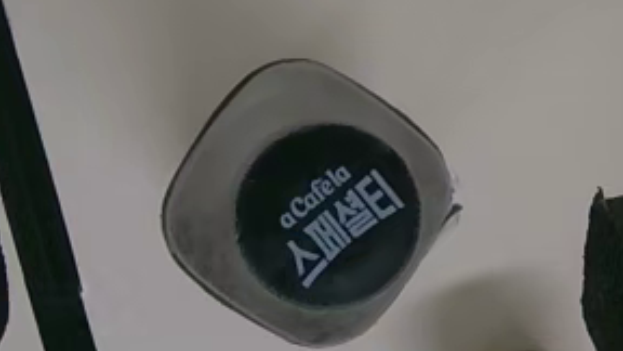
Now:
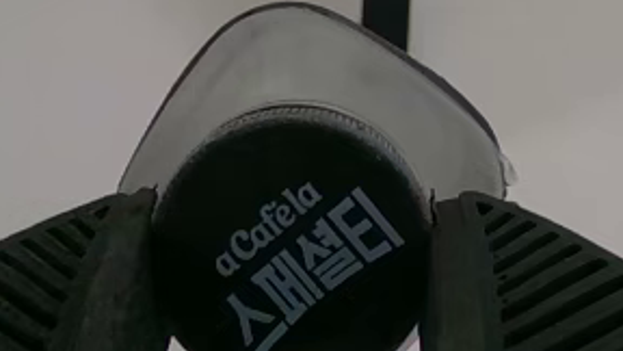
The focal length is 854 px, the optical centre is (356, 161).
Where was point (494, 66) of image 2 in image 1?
[117, 91]
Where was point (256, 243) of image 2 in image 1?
moved
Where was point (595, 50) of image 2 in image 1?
[208, 45]
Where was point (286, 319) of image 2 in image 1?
moved
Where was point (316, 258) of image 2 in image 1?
moved
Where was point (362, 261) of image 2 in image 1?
moved
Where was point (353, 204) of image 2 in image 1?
moved
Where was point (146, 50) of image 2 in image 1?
out of view
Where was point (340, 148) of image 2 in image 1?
moved
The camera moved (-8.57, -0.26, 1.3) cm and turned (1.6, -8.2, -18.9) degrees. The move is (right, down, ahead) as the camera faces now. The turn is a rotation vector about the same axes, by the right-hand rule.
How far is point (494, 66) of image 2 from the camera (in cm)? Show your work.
In image 1: (117, 91)
Lens distortion: small
With the camera's turn undone = (117, 91) rotated by (-1.6, 8.2, 18.9) degrees = (273, 64)
Parallax in x = 273 − 494 = -221 px
Pixels from centre = 273 − 356 = -83 px
Depth = (focal length × move right − pixels from centre × move ahead) ÷ parallax = (854 × (-8.57) − (-83) × 1.3) ÷ (-221) = (-7318.78 − (-107.9)) ÷ (-221) = -7210.88 ÷ (-221) = 32.6 cm
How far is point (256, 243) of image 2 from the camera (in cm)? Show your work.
In image 1: it moved, so can't triangulate
Estimated depth ≈ 11.3 cm
